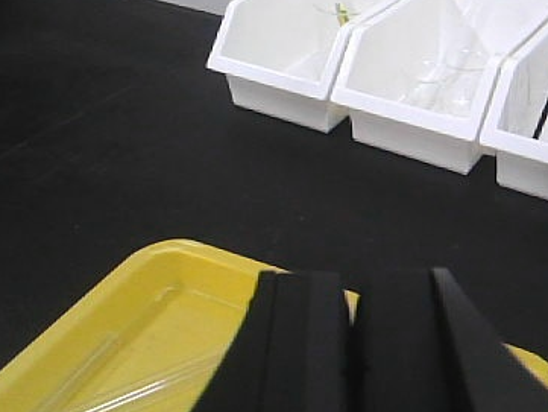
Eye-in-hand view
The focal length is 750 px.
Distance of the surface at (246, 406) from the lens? Looks like 3.5 inches.
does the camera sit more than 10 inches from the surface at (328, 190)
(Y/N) Y.
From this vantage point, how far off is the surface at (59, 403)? 20.2 inches, roughly.
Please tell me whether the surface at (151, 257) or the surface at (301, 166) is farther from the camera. I think the surface at (301, 166).
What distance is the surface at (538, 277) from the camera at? I'd estimate 22.3 inches.
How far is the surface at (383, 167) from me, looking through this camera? It's roughly 27.9 inches from the lens.
